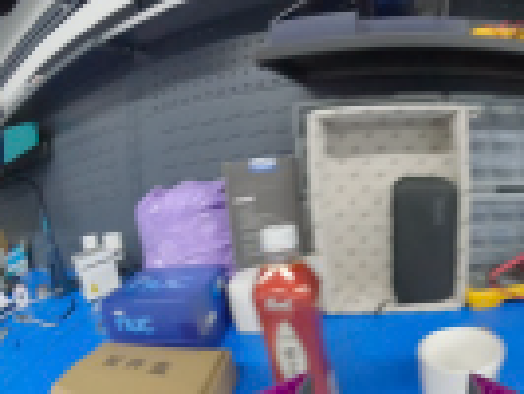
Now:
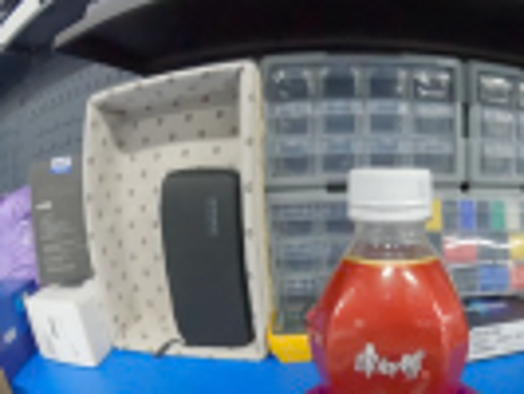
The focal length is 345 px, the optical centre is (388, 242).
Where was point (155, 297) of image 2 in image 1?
[356, 271]
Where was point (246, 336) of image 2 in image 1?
[446, 293]
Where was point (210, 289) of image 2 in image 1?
[430, 261]
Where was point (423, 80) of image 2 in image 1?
out of view
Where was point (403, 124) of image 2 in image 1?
out of view
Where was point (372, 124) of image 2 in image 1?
out of view
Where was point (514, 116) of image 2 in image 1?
out of view
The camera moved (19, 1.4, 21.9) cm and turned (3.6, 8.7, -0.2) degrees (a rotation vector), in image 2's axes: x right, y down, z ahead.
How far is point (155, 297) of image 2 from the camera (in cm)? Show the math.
Same point in image 1: (356, 271)
Lens distortion: too large to triangulate
Depth ~ 42.7 cm
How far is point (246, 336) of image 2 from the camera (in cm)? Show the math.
Same point in image 1: (446, 293)
Lens distortion: too large to triangulate
Depth ~ 38.5 cm
